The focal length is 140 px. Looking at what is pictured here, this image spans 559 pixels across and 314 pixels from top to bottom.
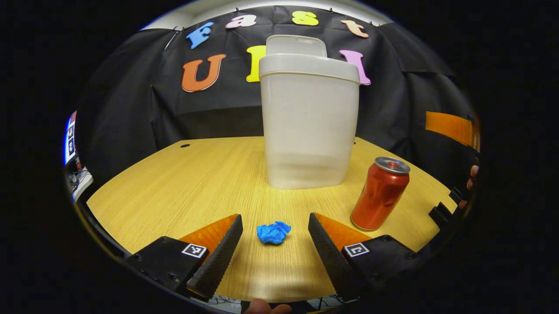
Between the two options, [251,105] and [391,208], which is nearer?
[391,208]

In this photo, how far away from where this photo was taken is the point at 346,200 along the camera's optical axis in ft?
0.75

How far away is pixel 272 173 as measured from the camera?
26.6cm

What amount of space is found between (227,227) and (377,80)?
3.252 feet

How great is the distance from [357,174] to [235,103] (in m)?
0.67

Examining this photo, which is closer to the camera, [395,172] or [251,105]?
[395,172]

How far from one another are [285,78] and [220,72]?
663 mm

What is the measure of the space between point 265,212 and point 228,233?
0.12 metres

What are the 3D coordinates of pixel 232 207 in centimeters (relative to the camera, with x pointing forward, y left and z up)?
(21.5, 7.8, -9.5)

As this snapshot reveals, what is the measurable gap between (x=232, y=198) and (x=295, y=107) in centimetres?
21.2

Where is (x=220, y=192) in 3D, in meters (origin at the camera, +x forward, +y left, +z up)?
(0.254, 0.114, -0.077)

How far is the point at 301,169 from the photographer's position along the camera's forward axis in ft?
0.83

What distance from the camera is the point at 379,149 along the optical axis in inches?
19.79

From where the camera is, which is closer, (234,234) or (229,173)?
(234,234)

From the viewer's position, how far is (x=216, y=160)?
409 millimetres

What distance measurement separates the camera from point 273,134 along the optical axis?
0.23 metres

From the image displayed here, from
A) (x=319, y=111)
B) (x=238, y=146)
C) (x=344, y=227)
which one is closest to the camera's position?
(x=344, y=227)

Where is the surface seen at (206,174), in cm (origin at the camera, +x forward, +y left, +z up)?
(32.2, 18.3, -4.5)

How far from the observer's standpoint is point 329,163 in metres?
0.25

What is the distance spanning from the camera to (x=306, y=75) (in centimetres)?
17.6

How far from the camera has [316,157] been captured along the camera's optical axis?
242mm

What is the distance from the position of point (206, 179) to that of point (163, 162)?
25.6 cm

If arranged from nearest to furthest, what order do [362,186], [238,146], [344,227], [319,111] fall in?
[344,227], [319,111], [362,186], [238,146]
